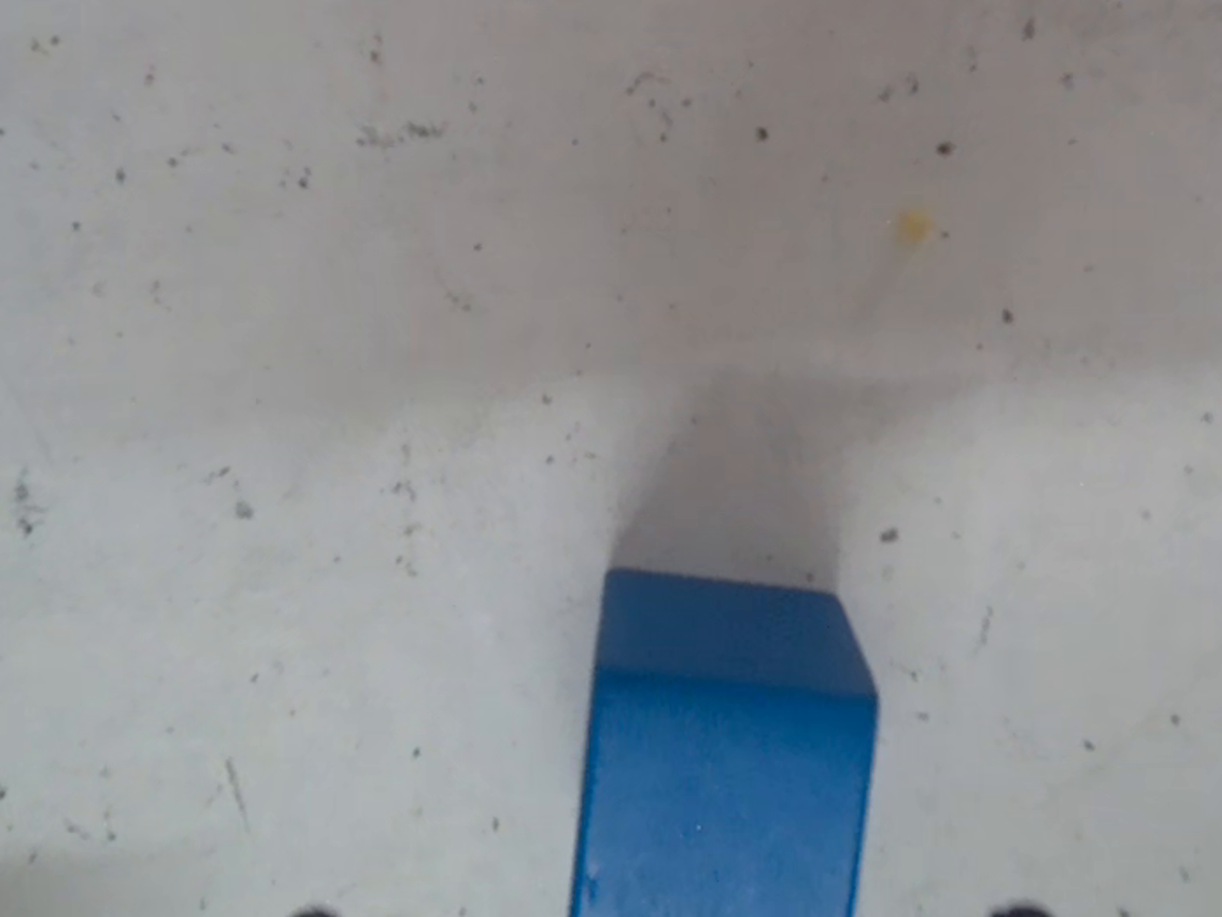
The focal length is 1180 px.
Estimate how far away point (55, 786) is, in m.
0.151
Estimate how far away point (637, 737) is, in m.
0.120
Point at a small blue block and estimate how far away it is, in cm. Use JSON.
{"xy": [726, 765], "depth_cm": 12.0}
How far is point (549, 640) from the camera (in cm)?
14.9
